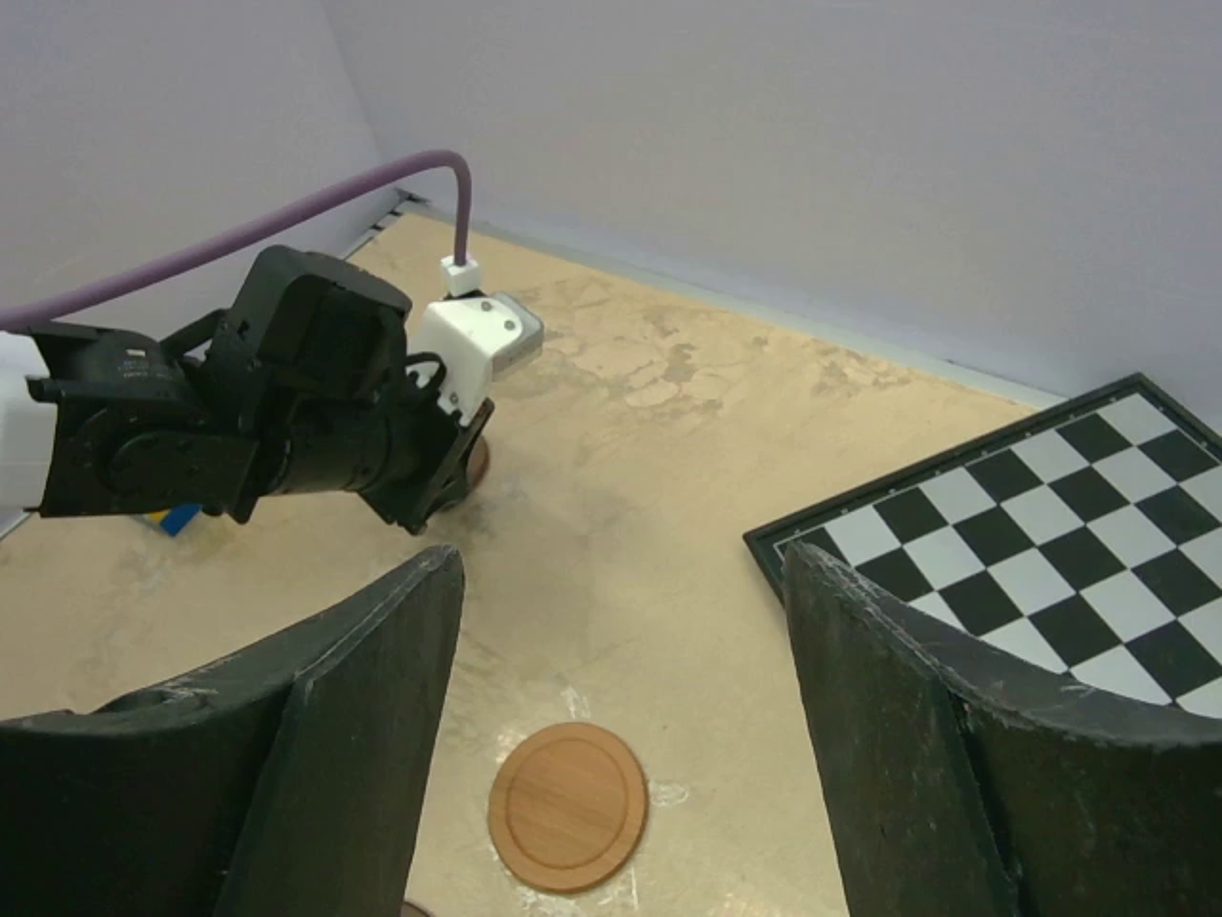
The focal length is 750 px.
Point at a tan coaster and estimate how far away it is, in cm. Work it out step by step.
Position in the image: (566, 805)
Opposite edges: (493, 846), (642, 771)
Span in the image = √((642 − 493)² + (846 − 771)²) = 167 px
True span ≈ 9.0 cm
Distance from the camera = focal length × true span / span in the image = 750 × 9.0 / 167 = 40.4 cm
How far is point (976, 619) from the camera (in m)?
0.435
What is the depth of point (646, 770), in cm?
42.8
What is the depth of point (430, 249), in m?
0.777
